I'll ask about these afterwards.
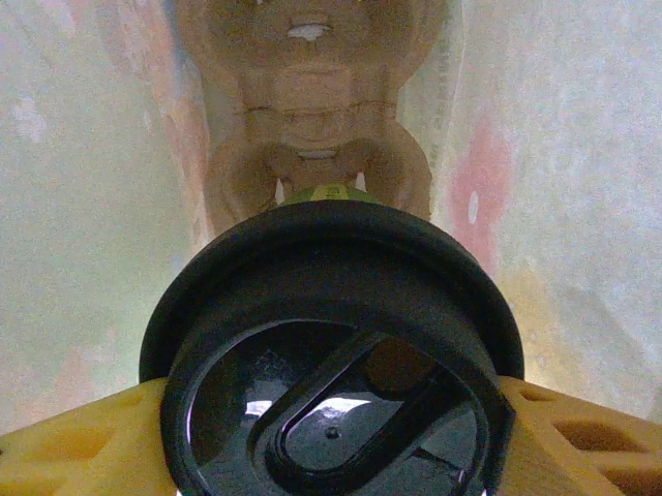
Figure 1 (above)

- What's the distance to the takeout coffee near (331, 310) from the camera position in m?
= 0.067
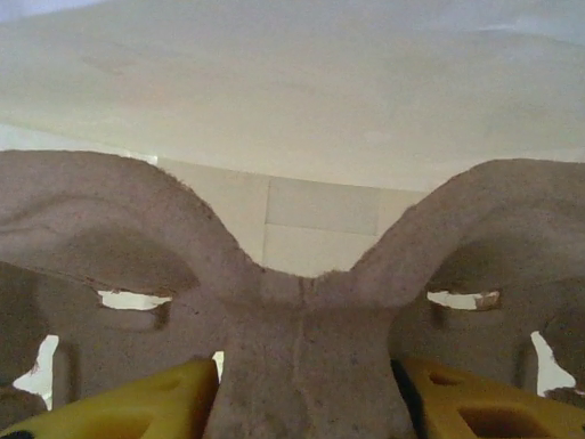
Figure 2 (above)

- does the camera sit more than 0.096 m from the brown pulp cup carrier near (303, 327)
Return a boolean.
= false
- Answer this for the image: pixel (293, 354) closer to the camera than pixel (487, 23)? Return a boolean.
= true
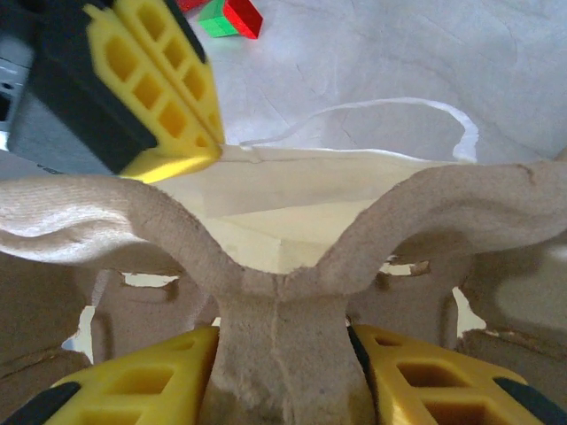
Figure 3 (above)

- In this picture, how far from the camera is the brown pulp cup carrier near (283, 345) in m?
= 0.065
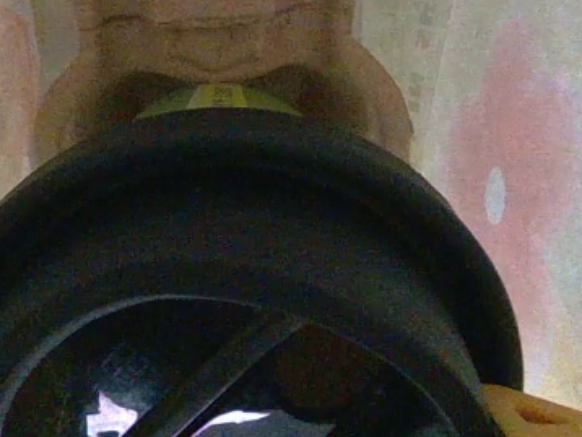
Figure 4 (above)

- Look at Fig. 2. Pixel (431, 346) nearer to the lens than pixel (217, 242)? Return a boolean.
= false
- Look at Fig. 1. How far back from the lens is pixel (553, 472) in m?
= 0.062
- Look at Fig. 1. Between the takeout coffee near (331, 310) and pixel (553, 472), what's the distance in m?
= 0.043
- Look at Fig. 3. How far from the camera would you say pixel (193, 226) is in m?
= 0.068
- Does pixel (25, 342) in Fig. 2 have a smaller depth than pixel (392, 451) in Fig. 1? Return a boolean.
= false
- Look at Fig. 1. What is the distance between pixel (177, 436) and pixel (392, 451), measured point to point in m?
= 0.043
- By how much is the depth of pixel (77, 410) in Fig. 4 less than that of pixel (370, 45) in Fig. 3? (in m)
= 0.336
